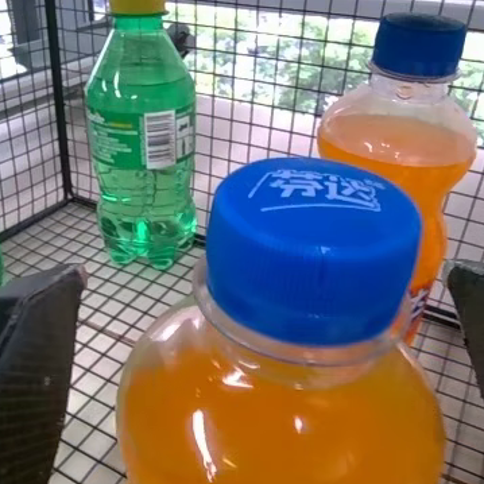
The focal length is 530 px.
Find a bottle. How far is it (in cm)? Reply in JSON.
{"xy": [297, 405], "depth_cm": 8.2}
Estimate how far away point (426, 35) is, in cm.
16.6
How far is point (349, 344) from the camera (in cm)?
7.6
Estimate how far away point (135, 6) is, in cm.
28.3
